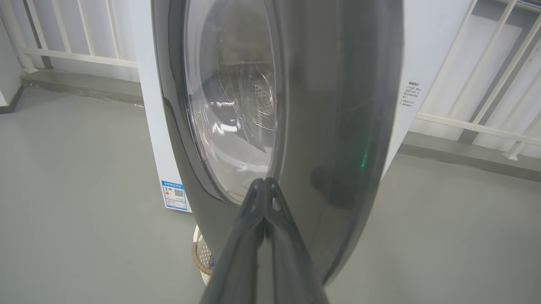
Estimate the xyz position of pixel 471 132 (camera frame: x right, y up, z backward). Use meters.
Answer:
(1.254, 0.102, -1.252)

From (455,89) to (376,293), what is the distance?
3.835 feet

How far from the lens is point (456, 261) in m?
0.61

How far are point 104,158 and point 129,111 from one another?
17.93 inches

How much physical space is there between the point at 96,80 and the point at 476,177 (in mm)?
2233

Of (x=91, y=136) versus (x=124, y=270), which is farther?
(x=91, y=136)

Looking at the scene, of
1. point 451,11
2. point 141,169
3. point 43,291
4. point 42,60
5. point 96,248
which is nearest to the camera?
point 451,11

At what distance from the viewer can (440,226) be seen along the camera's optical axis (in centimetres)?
73.1

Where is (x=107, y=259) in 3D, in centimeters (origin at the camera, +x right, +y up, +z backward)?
(-39.1, -26.8, -49.1)

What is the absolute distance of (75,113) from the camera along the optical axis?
3.471ft

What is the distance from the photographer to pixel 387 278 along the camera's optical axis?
545 mm

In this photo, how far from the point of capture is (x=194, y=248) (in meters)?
0.42

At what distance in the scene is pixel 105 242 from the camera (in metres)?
0.52

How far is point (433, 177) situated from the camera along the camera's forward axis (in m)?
1.02

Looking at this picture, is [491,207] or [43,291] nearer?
[43,291]

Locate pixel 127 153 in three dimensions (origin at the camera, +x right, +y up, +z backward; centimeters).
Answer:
(-57.9, -1.8, -84.3)

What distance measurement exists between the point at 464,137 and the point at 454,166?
0.29 metres

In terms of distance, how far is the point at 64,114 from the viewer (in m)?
1.03

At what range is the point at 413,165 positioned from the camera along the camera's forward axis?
43.12 inches

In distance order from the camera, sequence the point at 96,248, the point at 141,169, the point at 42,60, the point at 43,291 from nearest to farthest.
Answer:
1. the point at 43,291
2. the point at 96,248
3. the point at 141,169
4. the point at 42,60

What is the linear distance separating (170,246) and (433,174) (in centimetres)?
120.9

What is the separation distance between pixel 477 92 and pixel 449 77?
0.639 ft

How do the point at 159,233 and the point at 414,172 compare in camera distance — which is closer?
the point at 159,233
